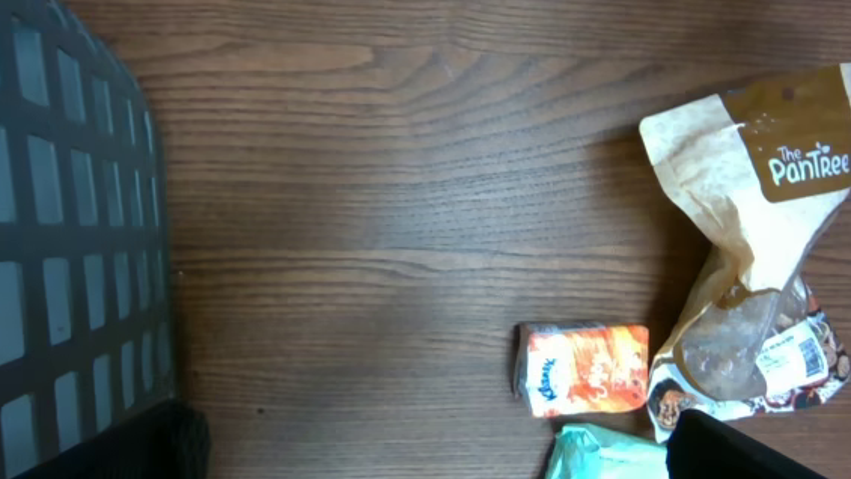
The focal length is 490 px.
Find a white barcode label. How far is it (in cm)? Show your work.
Location: (791, 362)
Endpoints: (781, 334), (799, 386)
Apparent span = sqrt((799 - 781)^2 + (386 - 334)^2) = 55 px
Real span ≈ 3.5 cm
Distance = focal length * real span / apparent span = 490 * 3.5 / 55 = 31.2 cm
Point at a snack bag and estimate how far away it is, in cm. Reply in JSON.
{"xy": [761, 151], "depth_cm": 24.7}
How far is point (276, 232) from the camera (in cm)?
29.4
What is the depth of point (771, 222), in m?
0.244
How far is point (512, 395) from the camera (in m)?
0.314
